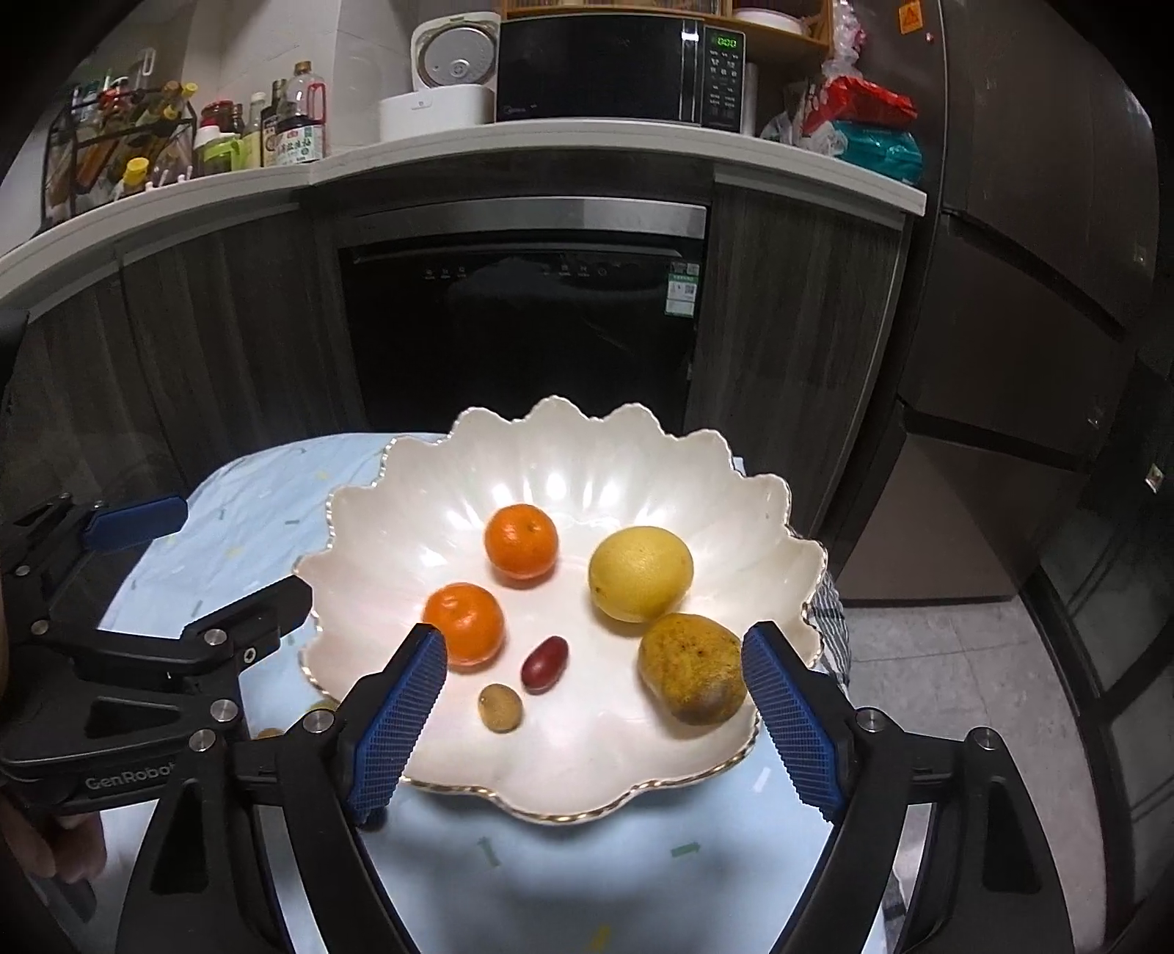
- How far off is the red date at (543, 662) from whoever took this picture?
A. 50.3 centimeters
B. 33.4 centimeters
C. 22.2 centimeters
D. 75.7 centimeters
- C.
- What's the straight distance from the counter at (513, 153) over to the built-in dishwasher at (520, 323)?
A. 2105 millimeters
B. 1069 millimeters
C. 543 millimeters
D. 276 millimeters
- D.
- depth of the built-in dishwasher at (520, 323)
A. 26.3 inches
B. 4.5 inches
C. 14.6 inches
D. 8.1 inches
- A.
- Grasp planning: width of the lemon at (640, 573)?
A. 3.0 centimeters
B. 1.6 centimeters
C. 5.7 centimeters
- C.
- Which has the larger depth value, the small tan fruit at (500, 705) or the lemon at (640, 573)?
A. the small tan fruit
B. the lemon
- B.
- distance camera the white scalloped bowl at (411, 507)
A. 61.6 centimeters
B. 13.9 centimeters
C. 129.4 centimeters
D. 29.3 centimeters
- D.
